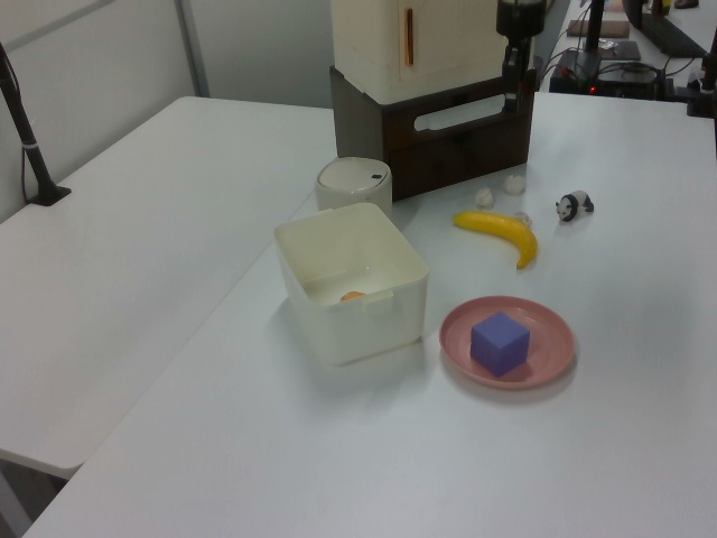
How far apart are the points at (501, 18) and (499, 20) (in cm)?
0.7
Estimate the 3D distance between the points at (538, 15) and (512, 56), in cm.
6.9
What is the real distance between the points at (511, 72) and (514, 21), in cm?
7.4
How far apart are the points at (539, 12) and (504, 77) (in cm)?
10.6
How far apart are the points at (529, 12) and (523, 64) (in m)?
0.09
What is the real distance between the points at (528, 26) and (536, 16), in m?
0.02
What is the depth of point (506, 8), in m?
1.04
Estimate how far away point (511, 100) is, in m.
1.12
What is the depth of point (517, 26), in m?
1.04
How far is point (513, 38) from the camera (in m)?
1.06
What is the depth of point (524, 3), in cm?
102.7
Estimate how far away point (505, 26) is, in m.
1.05
